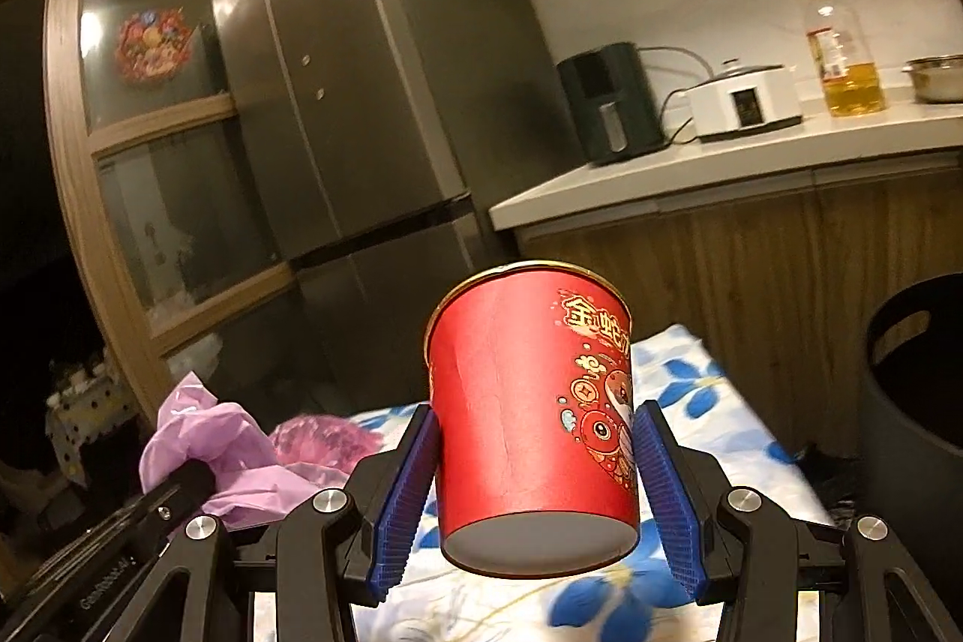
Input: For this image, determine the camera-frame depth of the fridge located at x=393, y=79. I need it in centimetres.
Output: It's 78.0 cm away.
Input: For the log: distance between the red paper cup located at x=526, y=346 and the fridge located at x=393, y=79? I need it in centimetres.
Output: ~83.9 cm
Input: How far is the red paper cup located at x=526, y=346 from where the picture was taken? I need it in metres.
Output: Estimated at 0.119 m.
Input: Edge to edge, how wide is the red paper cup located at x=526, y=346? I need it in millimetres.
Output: 50 mm or so.
